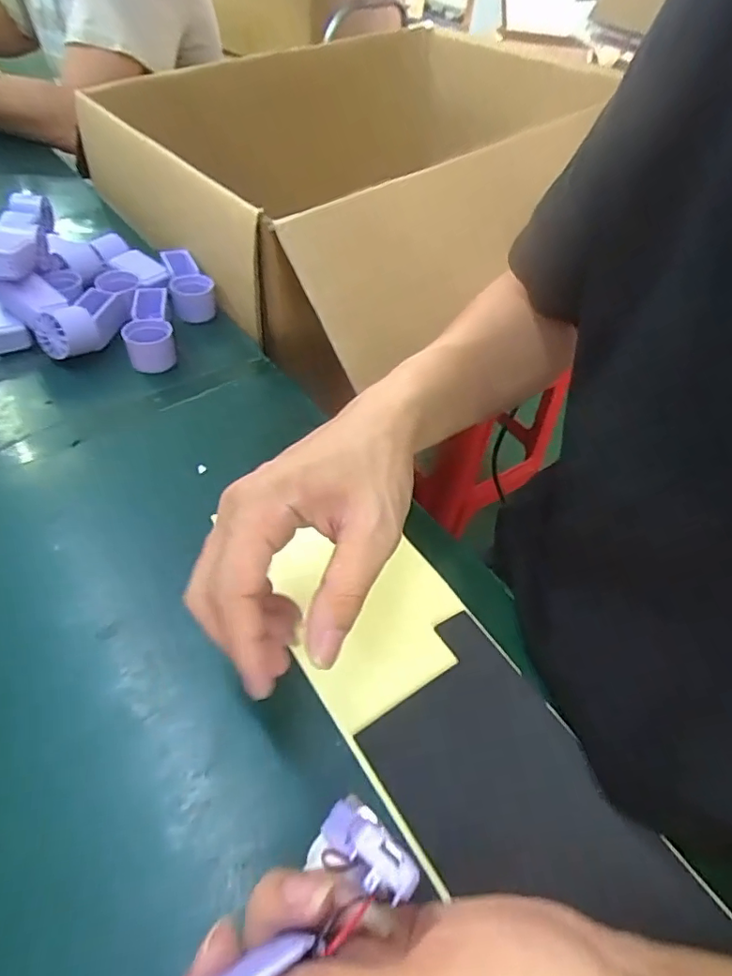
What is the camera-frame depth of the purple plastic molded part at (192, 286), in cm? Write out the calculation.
Edge pixels: (182, 249), (200, 324)
True size parallel to the image plane ~ 7.8 cm
Size in the image = sqrt((200 - 182)**2 + (324 - 249)**2) = 77 px
Focal length ~ 530 px
Distance = focal length * true size / size in the image = 530 * 7.8 / 77 = 53.7 cm
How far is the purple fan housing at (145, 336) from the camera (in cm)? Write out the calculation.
Edge pixels: (141, 287), (153, 374)
True size parallel to the image plane ~ 8.0 cm
Size in the image = sqrt((153 - 141)**2 + (374 - 287)**2) = 88 px
Distance = focal length * true size / size in the image = 530 * 8.0 / 88 = 48.2 cm
